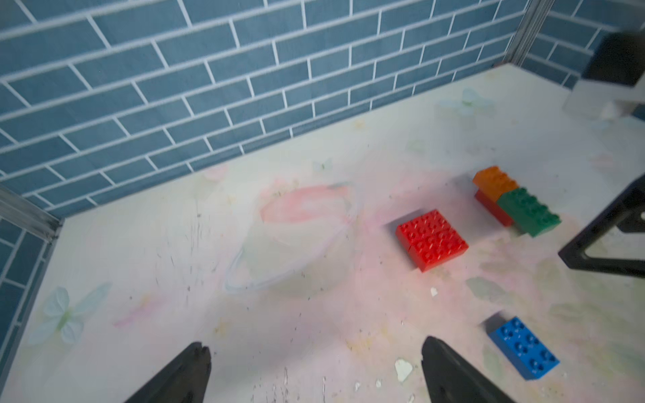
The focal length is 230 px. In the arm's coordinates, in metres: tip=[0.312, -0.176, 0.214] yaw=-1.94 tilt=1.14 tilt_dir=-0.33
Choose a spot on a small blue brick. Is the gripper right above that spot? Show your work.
Small blue brick: at (531, 358)
Spot straight below the gripper: (331, 382)
Error right in the picture ≈ 0.205 m
Error up in the picture ≈ 0.015 m
Picture right, in the arm's axes = (cos(yaw), sin(yaw)) = (cos(-1.94), sin(-1.94)) = (-0.361, -0.933)
Picture up, in the arm's axes = (-sin(yaw), cos(yaw)) = (0.933, -0.361)
Move = error right × picture right + error up × picture up = 0.205 × (-0.361, -0.933) + 0.015 × (0.933, -0.361) = (-0.060, -0.197) m
New position = tip + move = (0.312, -0.176) + (-0.060, -0.197) = (0.252, -0.373) m
Distance to move = √((-0.060)² + (-0.197)²) = 0.206 m
Lined up (within 0.02 m)? 0.206 ≥ 0.02, so no
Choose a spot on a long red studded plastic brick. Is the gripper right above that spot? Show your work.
Long red studded plastic brick: at (431, 241)
Spot straight below the gripper: (331, 382)
Error right in the picture ≈ 0.140 m
Error up in the picture ≈ 0.140 m
Picture right, in the arm's axes = (cos(yaw), sin(yaw)) = (cos(-1.94), sin(-1.94)) = (-0.361, -0.933)
Picture up, in the arm's axes = (-sin(yaw), cos(yaw)) = (0.933, -0.361)
Move = error right × picture right + error up × picture up = 0.140 × (-0.361, -0.933) + 0.140 × (0.933, -0.361) = (0.080, -0.181) m
New position = tip + move = (0.312, -0.176) + (0.080, -0.181) = (0.392, -0.357) m
Distance to move = √(0.080² + (-0.181)²) = 0.198 m
Lined up (within 0.02 m)? 0.198 ≥ 0.02, so no
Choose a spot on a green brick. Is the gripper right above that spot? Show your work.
Green brick: at (529, 213)
Spot straight below the gripper: (331, 382)
Error right in the picture ≈ 0.268 m
Error up in the picture ≈ 0.165 m
Picture right, in the arm's axes = (cos(yaw), sin(yaw)) = (cos(-1.94), sin(-1.94)) = (-0.361, -0.933)
Picture up, in the arm's axes = (-sin(yaw), cos(yaw)) = (0.933, -0.361)
Move = error right × picture right + error up × picture up = 0.268 × (-0.361, -0.933) + 0.165 × (0.933, -0.361) = (0.057, -0.310) m
New position = tip + move = (0.312, -0.176) + (0.057, -0.310) = (0.369, -0.486) m
Distance to move = √(0.057² + (-0.310)²) = 0.315 m
Lined up (within 0.02 m)? 0.315 ≥ 0.02, so no
